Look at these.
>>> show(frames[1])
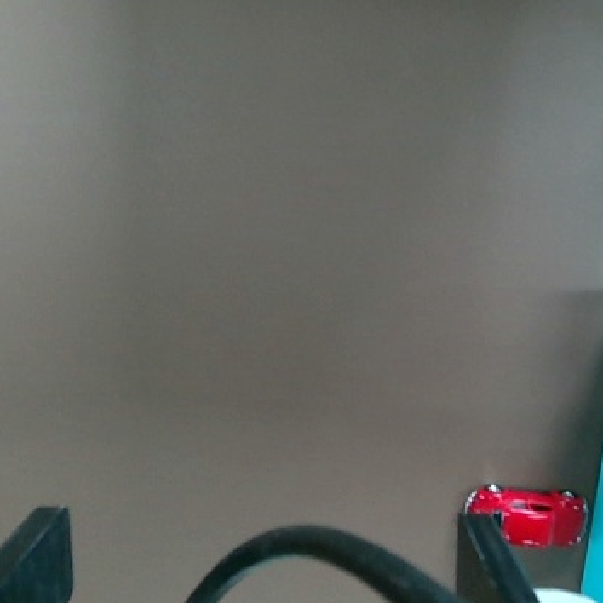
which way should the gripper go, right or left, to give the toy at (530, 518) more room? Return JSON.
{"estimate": "left"}

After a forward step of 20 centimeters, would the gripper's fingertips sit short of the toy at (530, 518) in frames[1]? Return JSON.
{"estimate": true}

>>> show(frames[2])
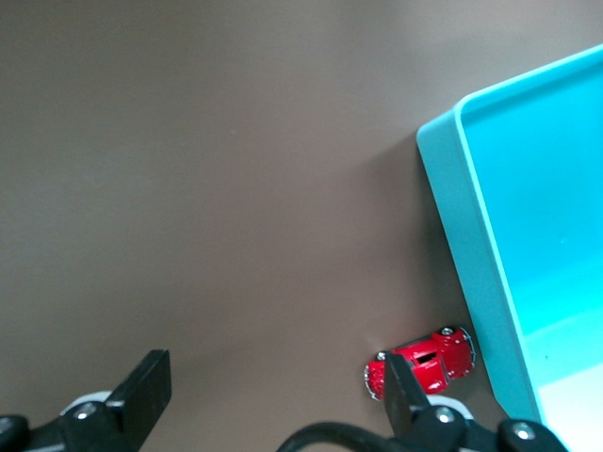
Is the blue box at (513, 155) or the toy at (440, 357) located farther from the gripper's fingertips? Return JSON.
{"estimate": "blue box"}

